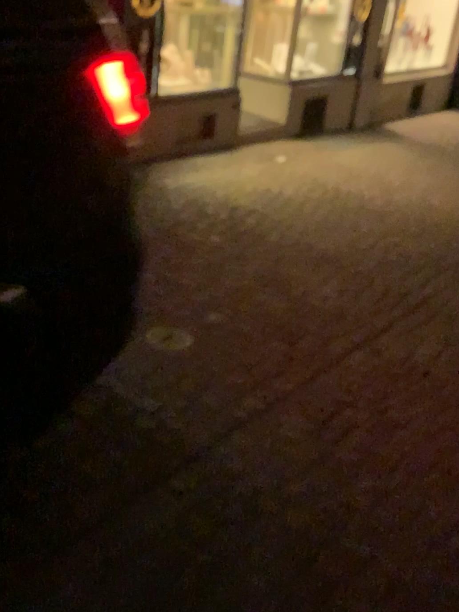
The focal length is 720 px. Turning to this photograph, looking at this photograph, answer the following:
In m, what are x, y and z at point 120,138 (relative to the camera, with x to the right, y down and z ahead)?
(-0.24, -0.36, 1.58)

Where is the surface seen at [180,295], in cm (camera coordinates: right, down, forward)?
(-24, -5, 348)

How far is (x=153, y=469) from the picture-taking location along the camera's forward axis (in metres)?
2.21

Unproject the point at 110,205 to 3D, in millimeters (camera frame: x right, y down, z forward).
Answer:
(-262, -220, 1587)

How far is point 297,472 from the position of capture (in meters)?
2.30

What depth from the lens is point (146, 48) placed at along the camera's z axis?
5.64ft

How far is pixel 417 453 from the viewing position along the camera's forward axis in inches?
98.4

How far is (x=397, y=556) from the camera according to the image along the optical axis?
1949 millimetres

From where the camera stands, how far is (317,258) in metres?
4.41

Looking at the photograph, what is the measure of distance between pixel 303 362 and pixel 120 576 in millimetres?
1522

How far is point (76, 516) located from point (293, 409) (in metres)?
1.03

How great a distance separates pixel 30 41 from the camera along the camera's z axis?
54.2 inches

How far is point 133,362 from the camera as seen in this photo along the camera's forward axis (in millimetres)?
2812

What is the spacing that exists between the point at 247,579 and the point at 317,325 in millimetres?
1847

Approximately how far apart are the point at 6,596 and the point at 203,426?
0.98 metres

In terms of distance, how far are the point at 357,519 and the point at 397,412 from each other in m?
0.77

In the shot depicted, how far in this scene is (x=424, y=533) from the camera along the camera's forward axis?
2059mm
